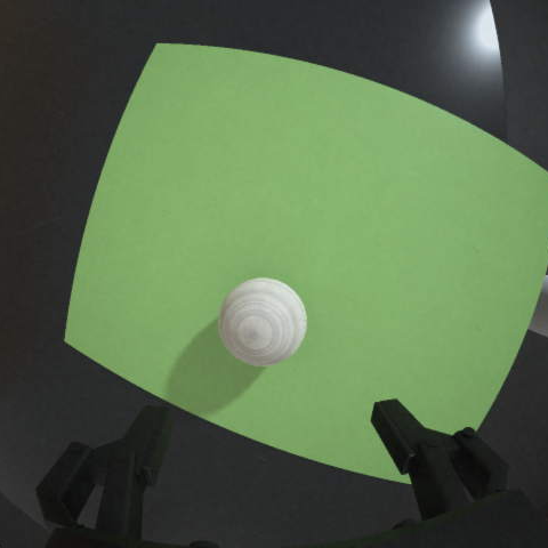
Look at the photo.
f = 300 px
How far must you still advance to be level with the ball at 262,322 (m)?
0.070 m
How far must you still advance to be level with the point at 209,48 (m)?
0.159 m
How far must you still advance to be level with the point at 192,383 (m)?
0.132 m
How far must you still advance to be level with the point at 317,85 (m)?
0.135 m
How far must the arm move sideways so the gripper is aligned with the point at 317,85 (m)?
Right by 0.045 m
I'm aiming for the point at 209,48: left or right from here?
Left
